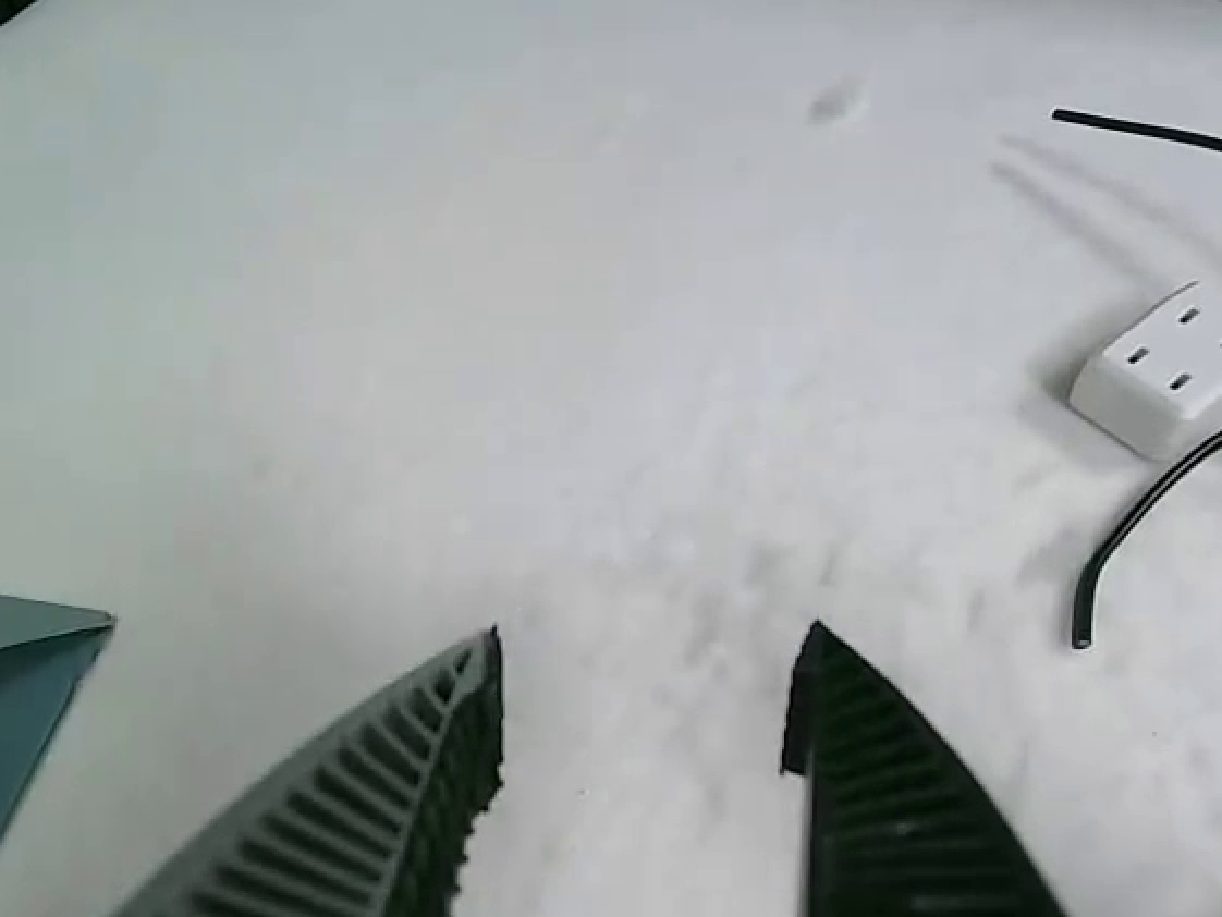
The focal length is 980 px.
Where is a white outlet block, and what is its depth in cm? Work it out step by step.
Location: (1159, 388)
Endpoints: (1139, 323), (1216, 423)
Size in the image = sqrt((1216 - 1139)^2 + (423 - 323)^2) = 126 px
Real size: about 3.1 cm
Distance from the camera = focal length * real size / size in the image = 980 * 3.1 / 126 = 24.1 cm
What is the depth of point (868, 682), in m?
0.116
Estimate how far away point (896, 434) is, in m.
0.265
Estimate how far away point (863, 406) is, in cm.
27.1
